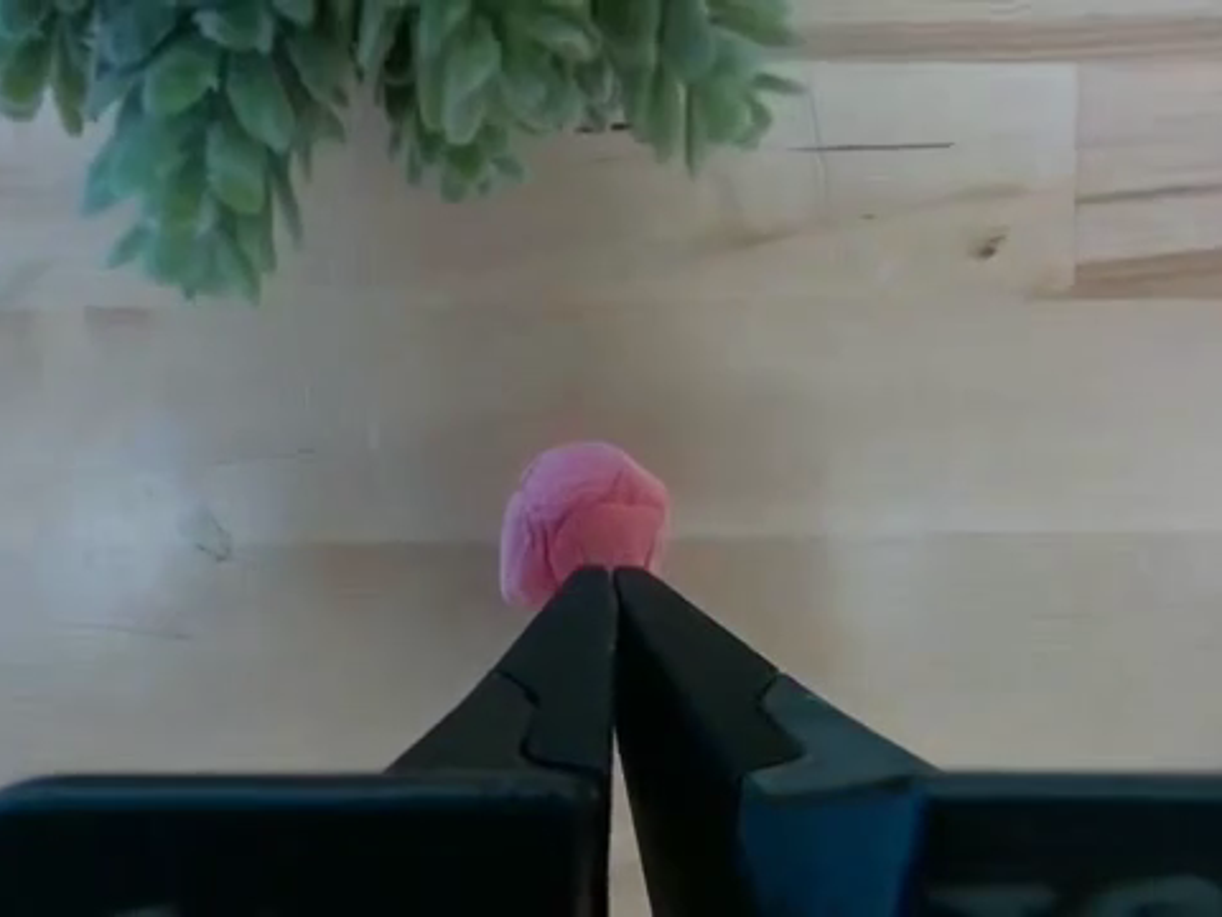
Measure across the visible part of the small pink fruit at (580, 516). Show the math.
True size ≈ 3.0 cm
Endpoints: (501, 542), (663, 489)
Apparent size = √((663 - 501)² + (542 - 489)²) = 170 px
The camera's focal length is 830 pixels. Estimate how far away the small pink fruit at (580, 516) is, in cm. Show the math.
Distance = focal length · true size / apparent size = 830 · 3.0 / 170 = 14.6 cm
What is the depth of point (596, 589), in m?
0.10
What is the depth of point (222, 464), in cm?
15.6
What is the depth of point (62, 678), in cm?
15.8
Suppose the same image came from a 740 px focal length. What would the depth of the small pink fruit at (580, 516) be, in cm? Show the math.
Distance = focal length · true size / apparent size = 740 · 3.0 / 170 = 13.1 cm
